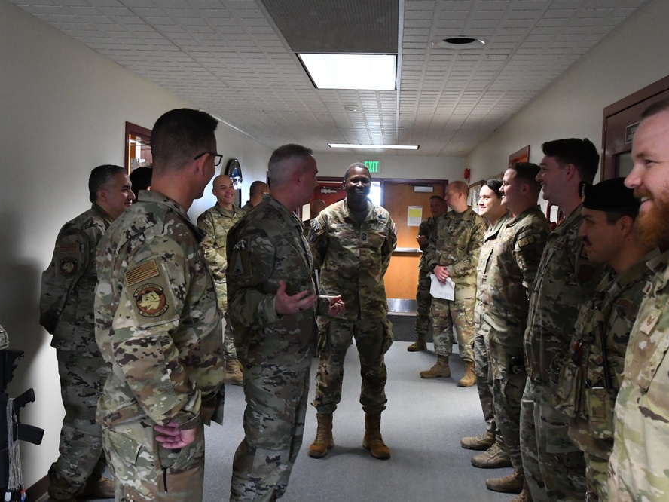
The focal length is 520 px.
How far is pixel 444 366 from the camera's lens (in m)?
4.90

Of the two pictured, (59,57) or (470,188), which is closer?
(59,57)

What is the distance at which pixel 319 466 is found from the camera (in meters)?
3.01

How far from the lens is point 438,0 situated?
7.85ft

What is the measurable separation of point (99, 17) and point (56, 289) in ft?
4.69

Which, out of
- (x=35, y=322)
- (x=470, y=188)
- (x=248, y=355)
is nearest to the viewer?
(x=248, y=355)

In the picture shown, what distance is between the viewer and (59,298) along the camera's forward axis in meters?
2.44

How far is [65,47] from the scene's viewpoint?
2.96m

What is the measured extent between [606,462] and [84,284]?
2233mm

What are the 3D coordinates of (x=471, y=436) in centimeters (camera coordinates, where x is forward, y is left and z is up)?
(354, -93, -125)

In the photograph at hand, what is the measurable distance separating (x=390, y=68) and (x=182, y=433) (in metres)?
2.91

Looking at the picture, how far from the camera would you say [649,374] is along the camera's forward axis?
997mm

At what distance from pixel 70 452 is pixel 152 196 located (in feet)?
5.15

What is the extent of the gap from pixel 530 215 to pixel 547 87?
6.18ft

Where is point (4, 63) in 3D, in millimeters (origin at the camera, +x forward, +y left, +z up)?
(2421, 1549, 878)

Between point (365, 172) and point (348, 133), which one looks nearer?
point (365, 172)

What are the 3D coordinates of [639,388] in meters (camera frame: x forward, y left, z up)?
(1.03, -0.60, -0.27)

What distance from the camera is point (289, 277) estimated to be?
219 centimetres

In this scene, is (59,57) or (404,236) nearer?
(59,57)

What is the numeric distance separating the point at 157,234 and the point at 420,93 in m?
3.46

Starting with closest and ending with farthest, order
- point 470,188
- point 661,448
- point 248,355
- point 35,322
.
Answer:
point 661,448, point 248,355, point 35,322, point 470,188

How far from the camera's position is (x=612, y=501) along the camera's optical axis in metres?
1.10

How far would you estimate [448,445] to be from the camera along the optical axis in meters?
3.38
